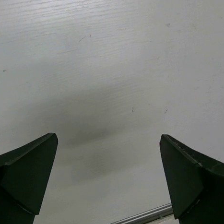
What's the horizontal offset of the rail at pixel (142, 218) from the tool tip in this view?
0.057 meters right, approximately.
